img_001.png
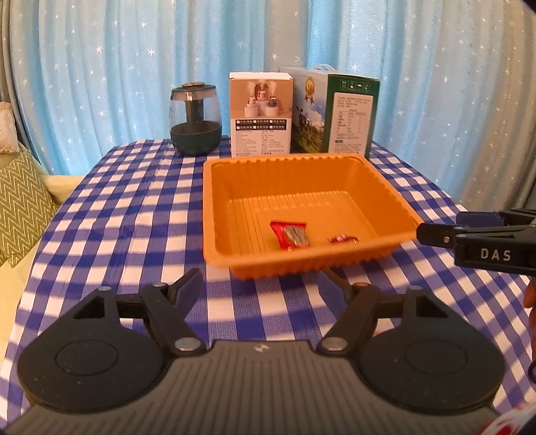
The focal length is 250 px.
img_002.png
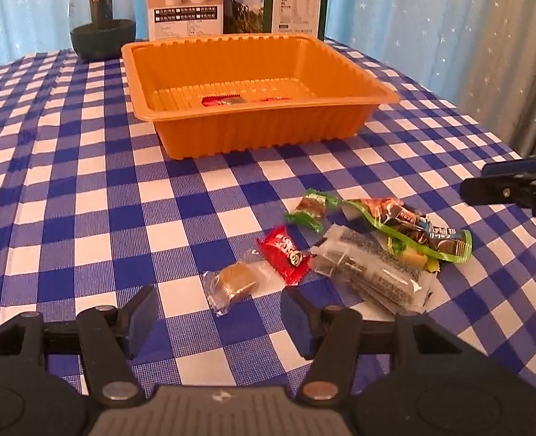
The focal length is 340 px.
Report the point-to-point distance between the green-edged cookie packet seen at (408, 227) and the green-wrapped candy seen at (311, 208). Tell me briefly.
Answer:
About 79 mm apart.
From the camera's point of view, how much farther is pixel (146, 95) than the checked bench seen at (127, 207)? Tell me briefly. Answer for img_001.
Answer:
Just about 379 mm.
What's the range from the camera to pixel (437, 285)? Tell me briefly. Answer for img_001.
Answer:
Pixel (437, 285) sits about 269 mm away.
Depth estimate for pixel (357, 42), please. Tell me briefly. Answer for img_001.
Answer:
Somewhere near 594 mm.
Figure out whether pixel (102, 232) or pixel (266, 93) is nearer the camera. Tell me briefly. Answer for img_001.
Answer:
That would be pixel (102, 232).
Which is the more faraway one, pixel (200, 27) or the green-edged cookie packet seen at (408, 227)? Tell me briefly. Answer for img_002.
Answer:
Pixel (200, 27) is more distant.
